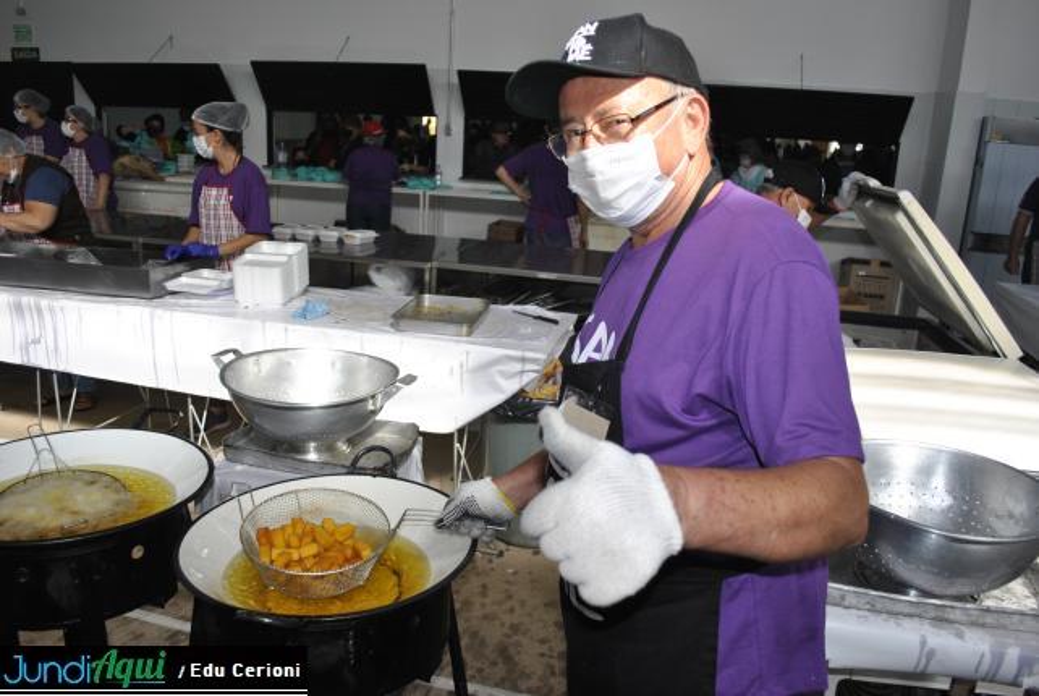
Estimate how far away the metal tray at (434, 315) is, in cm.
296.4
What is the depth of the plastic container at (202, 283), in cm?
317.0
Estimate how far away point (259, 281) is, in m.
3.039
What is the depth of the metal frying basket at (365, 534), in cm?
138.8
